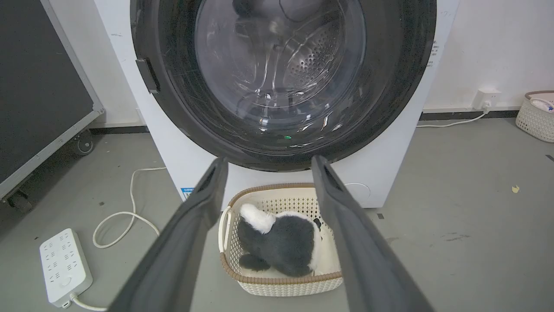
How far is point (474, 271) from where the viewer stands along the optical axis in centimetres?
50.3

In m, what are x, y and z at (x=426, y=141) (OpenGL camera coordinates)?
(0.681, 0.041, -0.926)

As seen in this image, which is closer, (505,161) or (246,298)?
(246,298)

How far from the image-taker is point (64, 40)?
0.83 metres

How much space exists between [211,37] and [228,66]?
0.06 m

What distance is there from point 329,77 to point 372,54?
0.327 feet

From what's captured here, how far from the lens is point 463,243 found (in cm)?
56.2

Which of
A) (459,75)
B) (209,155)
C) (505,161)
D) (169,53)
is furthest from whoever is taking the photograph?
(459,75)

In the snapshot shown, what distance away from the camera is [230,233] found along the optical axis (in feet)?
1.67

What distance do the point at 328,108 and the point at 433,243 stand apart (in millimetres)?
497

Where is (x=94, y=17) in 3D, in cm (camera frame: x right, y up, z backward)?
(-72.7, 53.7, -80.3)

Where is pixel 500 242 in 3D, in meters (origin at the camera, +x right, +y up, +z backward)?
(0.636, -0.256, -0.552)

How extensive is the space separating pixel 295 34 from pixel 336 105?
160 millimetres

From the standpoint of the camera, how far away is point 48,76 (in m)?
0.79

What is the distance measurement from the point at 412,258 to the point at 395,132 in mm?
350

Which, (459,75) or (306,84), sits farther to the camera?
(459,75)

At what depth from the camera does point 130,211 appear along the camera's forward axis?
730 mm

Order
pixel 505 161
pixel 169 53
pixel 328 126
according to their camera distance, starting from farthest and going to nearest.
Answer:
1. pixel 505 161
2. pixel 328 126
3. pixel 169 53

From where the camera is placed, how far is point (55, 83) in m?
0.81

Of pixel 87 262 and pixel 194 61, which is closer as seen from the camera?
pixel 194 61

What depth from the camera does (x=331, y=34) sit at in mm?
393

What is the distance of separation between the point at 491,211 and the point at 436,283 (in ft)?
1.14

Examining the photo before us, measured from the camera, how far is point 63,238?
2.049ft
